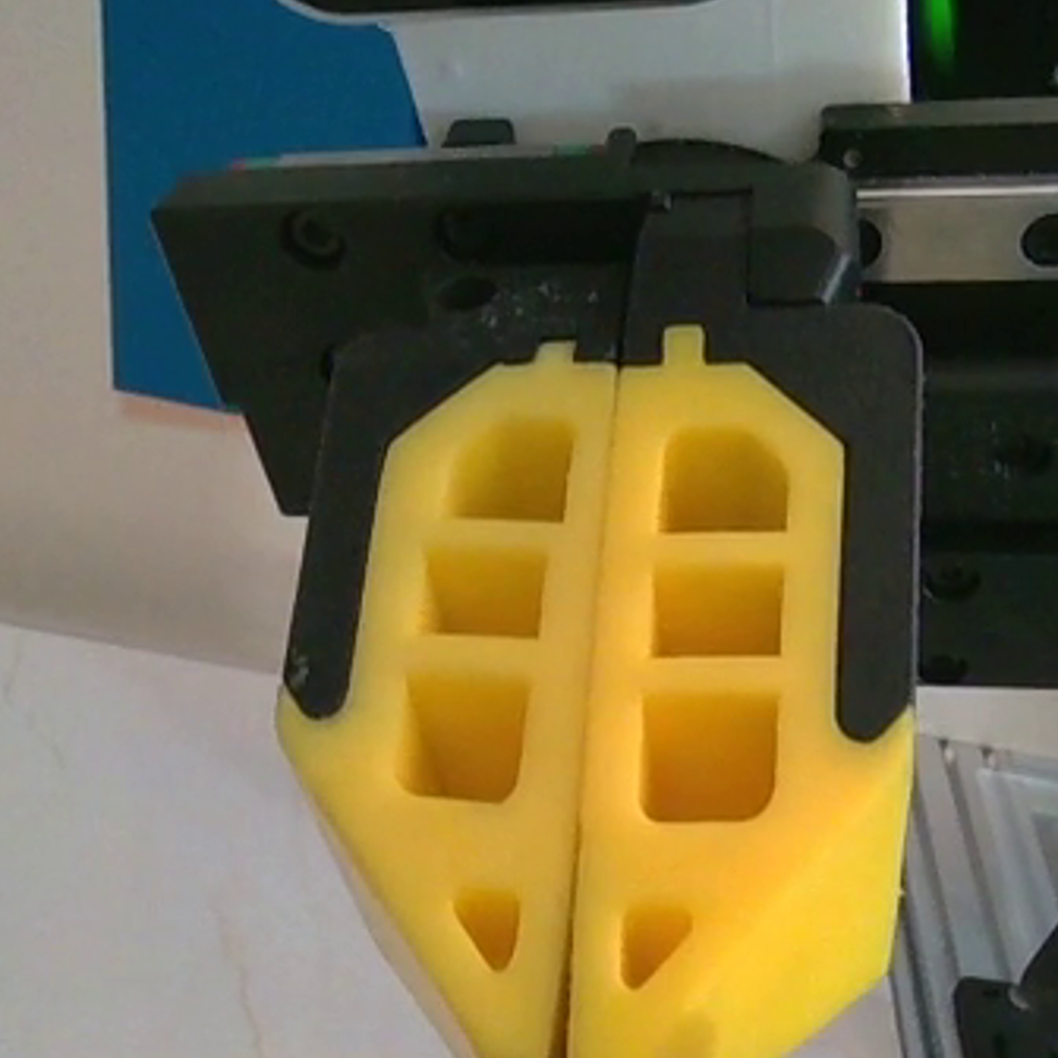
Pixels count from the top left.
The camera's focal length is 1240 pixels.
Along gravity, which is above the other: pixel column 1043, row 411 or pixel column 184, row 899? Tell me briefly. It's pixel column 1043, row 411.
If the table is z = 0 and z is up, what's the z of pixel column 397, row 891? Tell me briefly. Its height is 39 centimetres.
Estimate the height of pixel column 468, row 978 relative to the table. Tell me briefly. It's 39 centimetres up.
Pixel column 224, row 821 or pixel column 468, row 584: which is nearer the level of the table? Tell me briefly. It's pixel column 224, row 821.
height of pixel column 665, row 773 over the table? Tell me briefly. It's 40 centimetres up.
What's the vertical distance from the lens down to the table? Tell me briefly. The camera is at 46 centimetres.
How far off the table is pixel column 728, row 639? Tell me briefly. It's 41 centimetres up.
